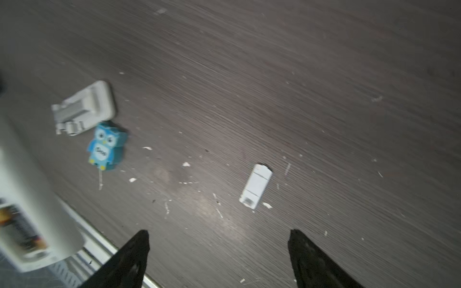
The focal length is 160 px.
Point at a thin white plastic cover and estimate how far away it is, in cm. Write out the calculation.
Position in the image: (261, 173)
Edge pixels: (246, 205), (265, 165)
Apparent span = √((265 − 246)² + (205 − 165)²) = 44 px
True span ≈ 6.2 cm
Distance from the camera = focal length × true span ÷ apparent span = 160 × 6.2 ÷ 44 = 22.5 cm
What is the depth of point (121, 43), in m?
0.286
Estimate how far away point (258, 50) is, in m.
0.235
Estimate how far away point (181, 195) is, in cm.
26.3
